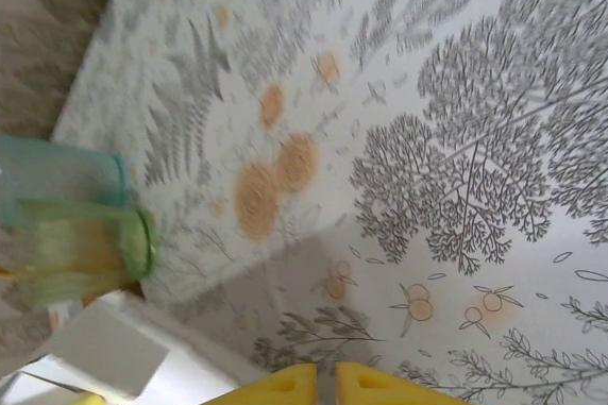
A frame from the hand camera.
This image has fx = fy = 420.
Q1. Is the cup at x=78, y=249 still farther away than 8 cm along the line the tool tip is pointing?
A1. yep

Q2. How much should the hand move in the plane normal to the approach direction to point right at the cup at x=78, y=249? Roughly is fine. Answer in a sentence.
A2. To line the gripper up with the cup at x=78, y=249 in its own frame, it should move 18 cm to the left and 7 cm down.

